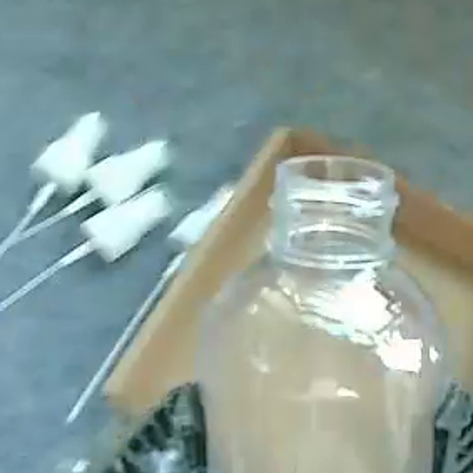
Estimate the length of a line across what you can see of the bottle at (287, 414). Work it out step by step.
Physical span ≈ 3.5 cm
Edges: (206, 412), (433, 419)
Span in the image = √((433 - 206)² + (419 - 412)²) = 227 px
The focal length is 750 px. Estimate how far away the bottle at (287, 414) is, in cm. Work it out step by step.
Distance = focal length · physical span / span in the image = 750 · 3.5 / 227 = 11.6 cm
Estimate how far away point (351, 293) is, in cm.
10.8
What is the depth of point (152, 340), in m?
0.31
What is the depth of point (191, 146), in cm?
39.3
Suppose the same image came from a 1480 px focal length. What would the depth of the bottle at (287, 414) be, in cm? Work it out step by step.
Distance = focal length · physical span / span in the image = 1480 · 3.5 / 227 = 22.8 cm
